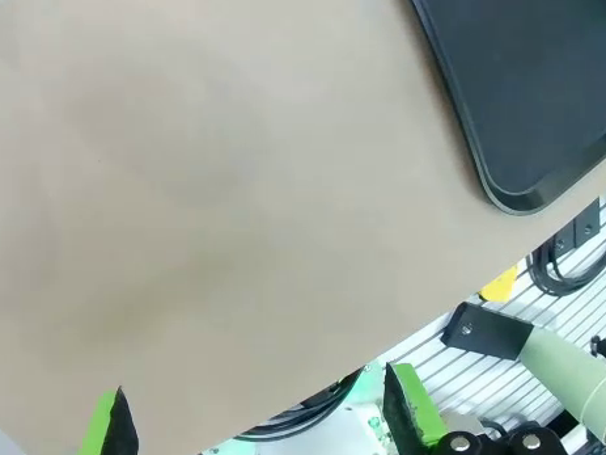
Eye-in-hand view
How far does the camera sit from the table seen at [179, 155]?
Along the camera's viewing axis, the table seen at [179, 155] is 28.3 centimeters out.

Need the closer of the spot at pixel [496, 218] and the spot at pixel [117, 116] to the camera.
Out of the spot at pixel [496, 218] and the spot at pixel [117, 116], closest to the camera is the spot at pixel [117, 116].

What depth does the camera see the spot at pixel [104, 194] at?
Along the camera's viewing axis, the spot at pixel [104, 194] is 27.6 centimeters out.

